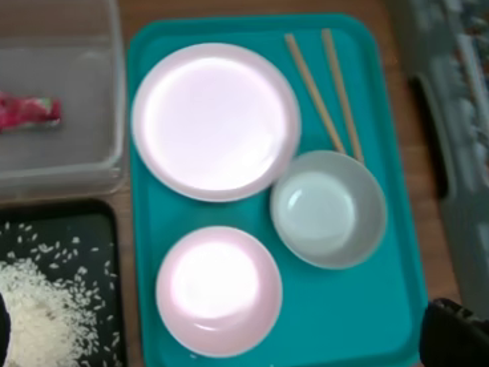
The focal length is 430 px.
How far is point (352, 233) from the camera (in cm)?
47.5
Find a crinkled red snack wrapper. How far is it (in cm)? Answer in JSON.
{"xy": [16, 112], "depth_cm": 45.3}
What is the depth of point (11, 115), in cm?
45.3
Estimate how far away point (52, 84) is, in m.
0.492
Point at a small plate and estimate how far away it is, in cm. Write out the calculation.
Pixel: (217, 116)
Opposite edges: (215, 43), (215, 201)
Span in the image = 201 − 43 = 158 px
True span ≈ 18.3 cm
Depth = focal length × true span / span in the image = 430 × 18.3 / 158 = 49.8 cm
